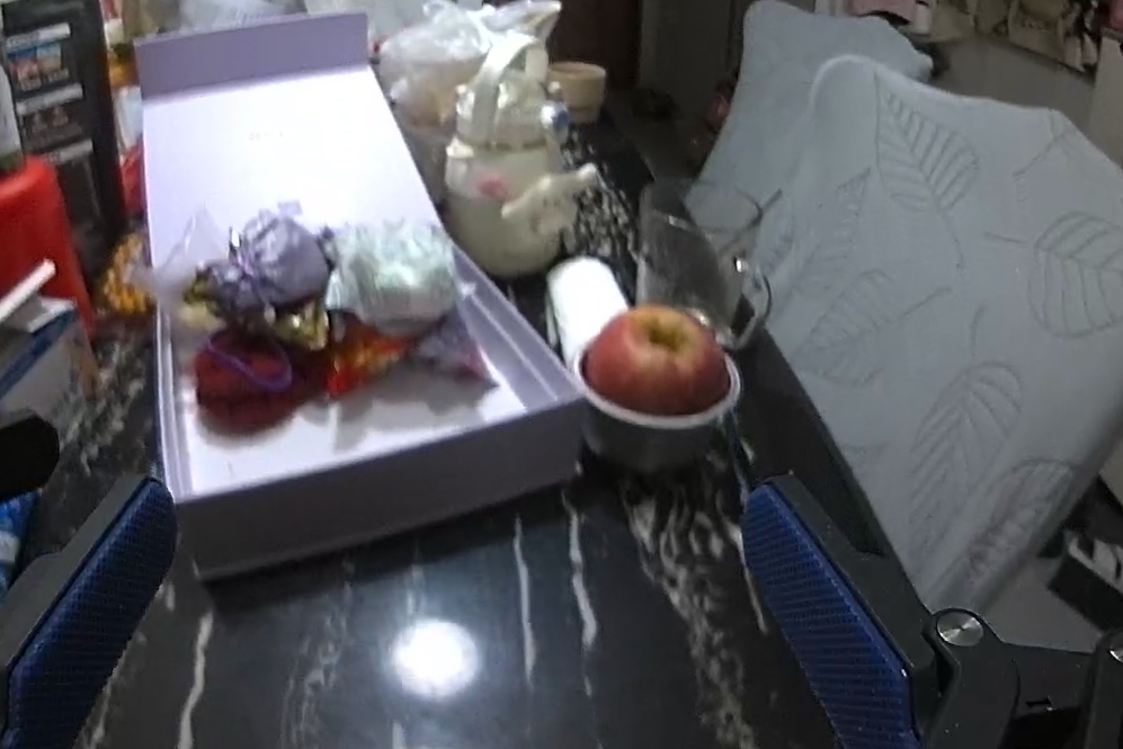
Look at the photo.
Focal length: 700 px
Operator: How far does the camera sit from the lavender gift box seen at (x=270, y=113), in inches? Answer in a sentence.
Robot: From the viewpoint of this photo, the lavender gift box seen at (x=270, y=113) is 23 in away.
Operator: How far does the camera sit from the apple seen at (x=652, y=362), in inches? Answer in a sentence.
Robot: From the viewpoint of this photo, the apple seen at (x=652, y=362) is 14 in away.
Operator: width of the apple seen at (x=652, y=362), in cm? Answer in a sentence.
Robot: The width of the apple seen at (x=652, y=362) is 8 cm.
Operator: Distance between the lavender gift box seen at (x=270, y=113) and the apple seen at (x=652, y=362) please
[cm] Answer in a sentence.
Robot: A straight line from the lavender gift box seen at (x=270, y=113) to the apple seen at (x=652, y=362) would be 41 cm long.
